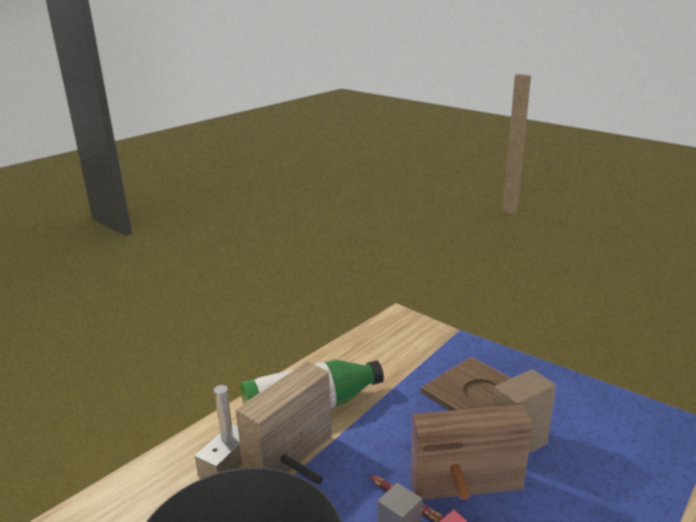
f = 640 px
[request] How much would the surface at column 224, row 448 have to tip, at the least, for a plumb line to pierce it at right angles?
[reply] 1°
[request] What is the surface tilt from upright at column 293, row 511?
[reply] 6°
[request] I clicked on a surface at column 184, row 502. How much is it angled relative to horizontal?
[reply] 84°
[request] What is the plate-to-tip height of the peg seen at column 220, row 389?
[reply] 6.8 centimeters
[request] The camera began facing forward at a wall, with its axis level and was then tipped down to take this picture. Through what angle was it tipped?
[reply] 26°
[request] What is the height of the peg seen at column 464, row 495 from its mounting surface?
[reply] 3.7 centimeters
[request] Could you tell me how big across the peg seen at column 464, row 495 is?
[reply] 1.0 centimeters
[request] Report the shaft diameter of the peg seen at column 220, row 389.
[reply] 1.4 centimeters
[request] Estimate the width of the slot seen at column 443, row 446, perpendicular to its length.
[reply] 0.9 centimeters
